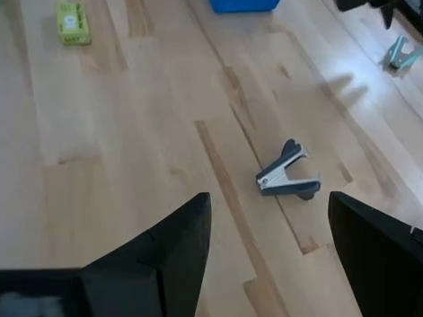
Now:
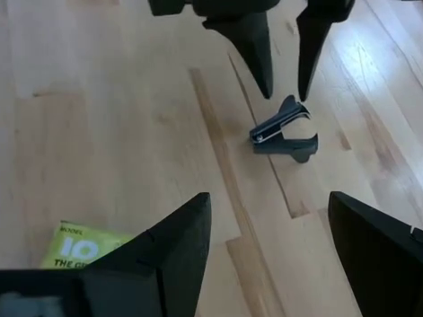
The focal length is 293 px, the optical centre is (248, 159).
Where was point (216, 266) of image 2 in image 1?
[236, 308]
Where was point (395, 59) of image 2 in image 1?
[386, 89]
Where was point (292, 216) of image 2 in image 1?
[303, 253]
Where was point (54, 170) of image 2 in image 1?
[81, 230]
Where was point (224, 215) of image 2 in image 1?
[238, 258]
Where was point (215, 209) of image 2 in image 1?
[230, 253]
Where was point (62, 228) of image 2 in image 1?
hidden
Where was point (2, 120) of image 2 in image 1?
[33, 189]
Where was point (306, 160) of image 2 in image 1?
[311, 197]
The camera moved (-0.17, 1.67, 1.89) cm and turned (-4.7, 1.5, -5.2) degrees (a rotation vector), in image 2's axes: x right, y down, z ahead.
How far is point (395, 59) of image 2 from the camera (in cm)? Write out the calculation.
Match in image 1: (386, 89)
Lens distortion: small
Corrected for the turn = (386, 89) rotated by (4.7, -1.5, 5.2) degrees = (386, 77)
Disparity in y = 77 − 59 = 18 px
Pixels from centre = 77 − 159 = -82 px
Depth = (focal length × move down − pixels from centre × move ahead) / disparity = (293 × 1.67 − (-82) × 1.89) / 18 = (489.31 − (-154.98)) / 18 = 644.29 / 18 = 35.8 cm
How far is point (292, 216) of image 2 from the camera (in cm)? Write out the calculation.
Match in image 1: (303, 253)
Lens distortion: small
Corrected for the turn = (303, 253) rotated by (4.7, -1.5, 5.2) degrees = (287, 231)
Disparity in y = 231 − 216 = 15 px
Pixels from centre = 231 − 159 = 72 px
Depth = (focal length × move down − pixels from centre × move ahead) / disparity = (293 × 1.67 − 72 × 1.89) / 15 = (489.31 − 136.08) / 15 = 353.23 / 15 = 23.5 cm
